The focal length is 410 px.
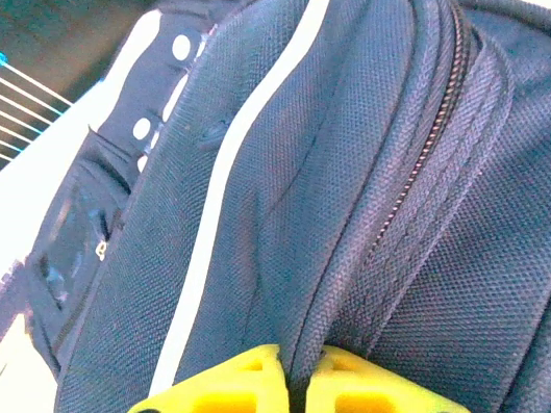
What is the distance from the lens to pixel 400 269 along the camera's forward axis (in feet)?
0.262

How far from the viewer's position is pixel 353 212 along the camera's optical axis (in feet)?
0.253

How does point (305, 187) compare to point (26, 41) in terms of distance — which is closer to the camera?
point (305, 187)

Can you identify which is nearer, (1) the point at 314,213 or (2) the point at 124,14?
(1) the point at 314,213

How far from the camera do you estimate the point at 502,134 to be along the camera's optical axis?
83 millimetres

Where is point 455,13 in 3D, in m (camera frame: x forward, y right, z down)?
(0.084, 0.038, -0.040)

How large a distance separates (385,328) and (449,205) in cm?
2.8

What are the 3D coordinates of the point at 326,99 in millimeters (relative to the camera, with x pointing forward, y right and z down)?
(95, 12, -25)

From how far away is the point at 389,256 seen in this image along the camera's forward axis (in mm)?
80

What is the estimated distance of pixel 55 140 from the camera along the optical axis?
488 millimetres

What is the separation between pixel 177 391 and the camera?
0.069 meters

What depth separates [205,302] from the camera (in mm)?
107

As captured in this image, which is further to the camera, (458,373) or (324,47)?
(324,47)

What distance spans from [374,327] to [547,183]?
44 mm

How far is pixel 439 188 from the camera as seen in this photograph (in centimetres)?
8.0

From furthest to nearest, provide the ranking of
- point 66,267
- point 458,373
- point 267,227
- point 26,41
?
1. point 26,41
2. point 66,267
3. point 267,227
4. point 458,373

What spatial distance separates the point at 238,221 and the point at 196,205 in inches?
0.68

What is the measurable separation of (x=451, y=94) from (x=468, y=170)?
1.6cm

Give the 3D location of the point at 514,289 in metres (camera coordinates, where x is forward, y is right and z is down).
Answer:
(0.071, 0.044, 0.015)

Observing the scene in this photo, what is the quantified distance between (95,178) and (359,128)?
0.305 m

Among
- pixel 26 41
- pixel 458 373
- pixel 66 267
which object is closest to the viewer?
pixel 458 373

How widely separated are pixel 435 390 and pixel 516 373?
0.014 metres

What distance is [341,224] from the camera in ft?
0.256
